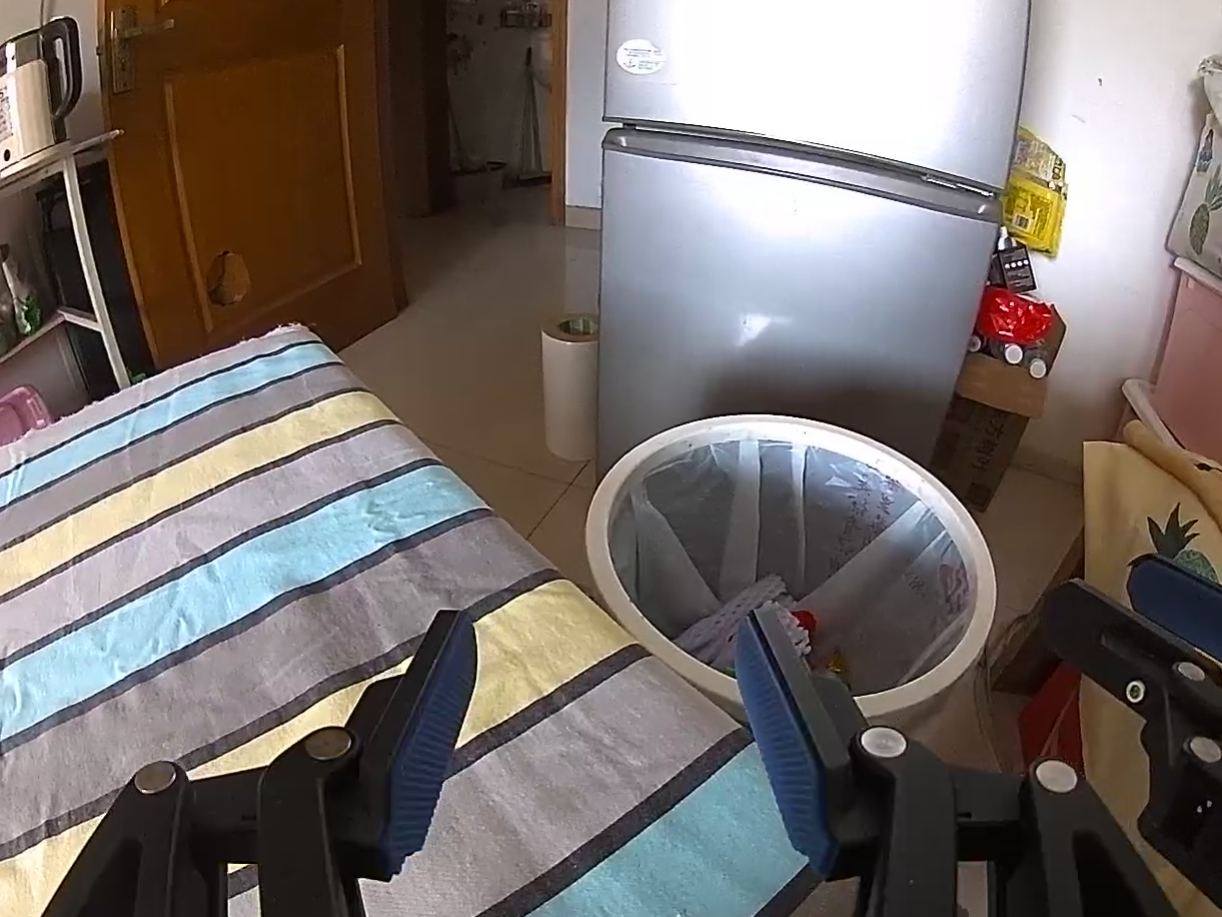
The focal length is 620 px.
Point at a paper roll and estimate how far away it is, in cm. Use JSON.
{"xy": [569, 338], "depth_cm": 103.1}
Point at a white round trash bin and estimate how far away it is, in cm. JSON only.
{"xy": [715, 520], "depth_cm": 45.5}
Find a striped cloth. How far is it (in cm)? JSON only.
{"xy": [186, 574], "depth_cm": 23.4}
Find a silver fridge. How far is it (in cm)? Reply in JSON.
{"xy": [820, 13], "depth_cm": 48.9}
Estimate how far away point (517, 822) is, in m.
0.162
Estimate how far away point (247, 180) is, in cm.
108.0
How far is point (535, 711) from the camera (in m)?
0.197
